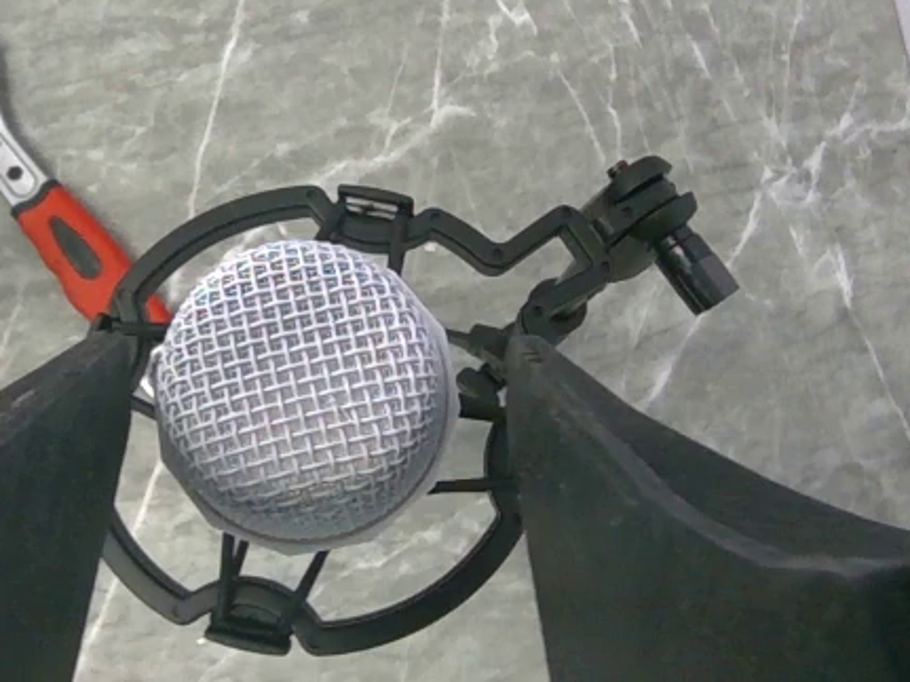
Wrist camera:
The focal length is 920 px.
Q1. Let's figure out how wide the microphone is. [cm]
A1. Approx. 4.2 centimeters

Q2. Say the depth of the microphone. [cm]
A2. Approx. 12.7 centimeters

